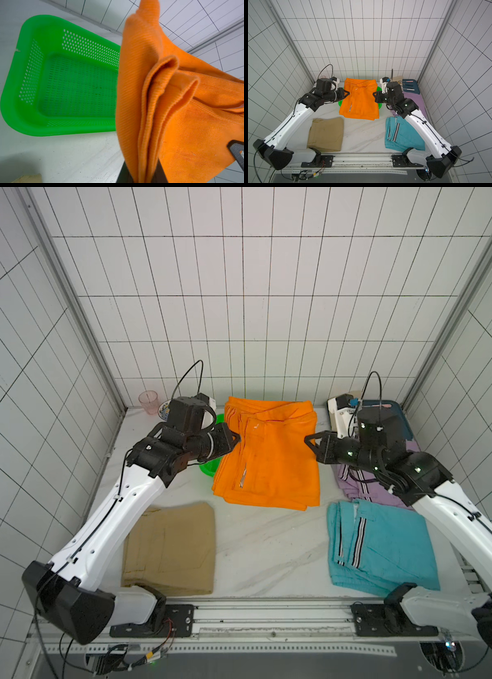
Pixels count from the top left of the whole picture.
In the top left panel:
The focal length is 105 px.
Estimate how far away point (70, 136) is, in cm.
31.0
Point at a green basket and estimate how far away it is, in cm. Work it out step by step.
Position in the image: (32, 97)
Edges: (56, 135), (63, 19)
Apparent span = sqrt((63 - 56)^2 + (135 - 19)^2) = 116 px
Real span: about 27.0 cm
Distance from the camera = focal length * real span / apparent span = 105 * 27.0 / 116 = 24.4 cm
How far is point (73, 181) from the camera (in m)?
0.294
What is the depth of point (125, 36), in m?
0.069
